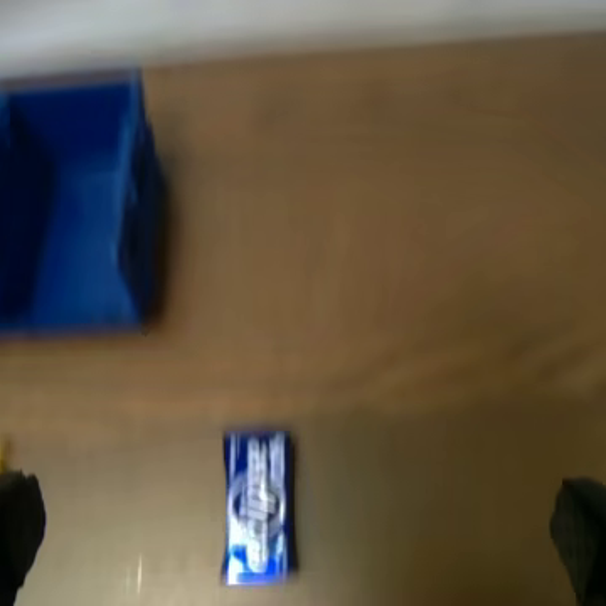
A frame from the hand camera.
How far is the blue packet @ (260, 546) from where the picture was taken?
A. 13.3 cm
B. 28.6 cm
B

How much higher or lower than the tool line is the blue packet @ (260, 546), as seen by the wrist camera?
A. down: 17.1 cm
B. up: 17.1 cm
A

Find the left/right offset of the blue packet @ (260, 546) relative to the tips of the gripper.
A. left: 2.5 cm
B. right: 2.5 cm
A

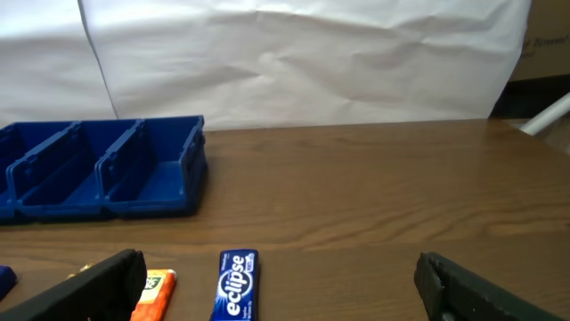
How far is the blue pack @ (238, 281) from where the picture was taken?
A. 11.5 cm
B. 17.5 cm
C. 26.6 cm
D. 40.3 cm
C

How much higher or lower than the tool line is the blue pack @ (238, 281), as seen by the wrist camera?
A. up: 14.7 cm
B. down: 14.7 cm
B

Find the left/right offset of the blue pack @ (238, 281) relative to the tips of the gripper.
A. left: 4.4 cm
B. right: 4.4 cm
A

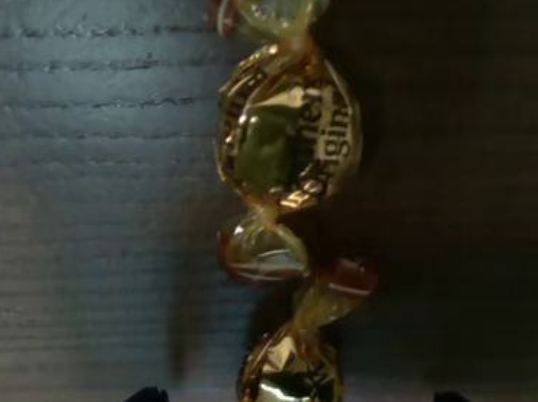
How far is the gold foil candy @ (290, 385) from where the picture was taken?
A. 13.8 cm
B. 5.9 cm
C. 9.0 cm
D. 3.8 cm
C

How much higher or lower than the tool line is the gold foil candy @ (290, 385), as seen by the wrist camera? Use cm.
Up: 0.8 cm.

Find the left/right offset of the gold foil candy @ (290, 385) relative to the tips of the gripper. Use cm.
Left: 0.3 cm.

